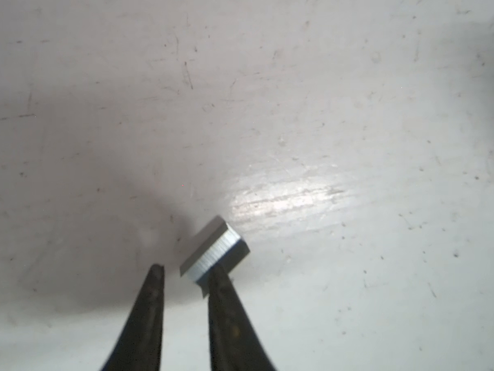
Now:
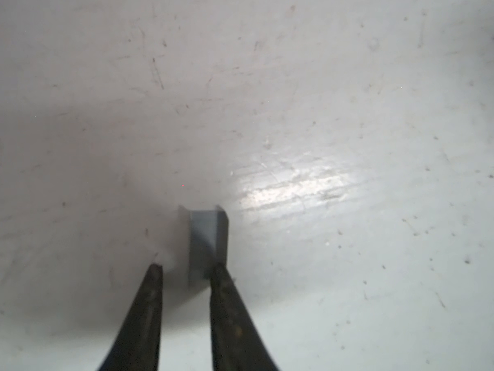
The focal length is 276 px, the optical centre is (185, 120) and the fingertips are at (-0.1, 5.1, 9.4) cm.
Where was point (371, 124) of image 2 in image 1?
[373, 127]
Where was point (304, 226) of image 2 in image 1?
[312, 218]
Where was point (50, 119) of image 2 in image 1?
[90, 112]
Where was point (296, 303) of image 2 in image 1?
[303, 290]
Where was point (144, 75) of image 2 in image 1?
[176, 76]
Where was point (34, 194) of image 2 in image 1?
[72, 179]
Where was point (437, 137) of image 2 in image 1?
[429, 140]
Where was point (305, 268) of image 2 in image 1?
[312, 257]
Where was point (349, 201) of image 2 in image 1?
[352, 196]
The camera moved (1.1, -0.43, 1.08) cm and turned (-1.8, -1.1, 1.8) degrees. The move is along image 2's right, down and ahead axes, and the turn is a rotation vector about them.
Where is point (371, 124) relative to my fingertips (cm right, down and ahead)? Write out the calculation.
Same point in image 1: (373, 127)
Lens distortion: small
With the camera's turn undone = (373, 127) rotated by (1.8, 1.1, -1.8) degrees = (381, 112)
Shift in y = 112 - 124 = -12 px
Pixels from centre = 112 - 120 = -8 px
Depth = (focal length · move down - pixels from centre · move ahead) / shift = (276 · (-0.43) - (-8) · 1.08) / (-12) = (-118.68 - (-8.64)) / (-12) = -110.04 / (-12) = 9.2 cm
Right of the camera = (x - centre x) · depth / focal length = (371 - 185) · 9.2 / 276 = 6.2 cm
Down from the camera = (y - centre y) · depth / focal length = (124 - 120) · 9.2 / 276 = 0.1 cm
From the fingertips = (right, down, depth) - fingertips = (6.2, 0.1, 9.2) - (-0.1, 5.1, 9.4) = (6.3, -5.0, -0.2) cm
Between the fingers? no
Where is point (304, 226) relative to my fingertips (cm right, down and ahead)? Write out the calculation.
Same point in image 1: (312, 218)
Lens distortion: small
With the camera's turn undone = (312, 218) rotated by (1.8, 1.1, -1.8) degrees = (320, 205)
Shift in y = 205 - 226 = -21 px
Pixels from centre = 205 - 120 = 85 px
Depth = (focal length · move down - pixels from centre · move ahead) / shift = (276 · (-0.43) - 85 · 1.08) / (-21) = (-118.68 - 91.8) / (-21) = -210.48 / (-21) = 10.0 cm
Right of the camera ≈ 4.3 cm
Down from the camera ≈ 3.6 cm
From the fingertips = (right, down, depth) - fingertips = (4.3, 3.6, 10.0) - (-0.1, 5.1, 9.4) = (4.4, -1.5, 0.6) cm
Between the fingers? maybe
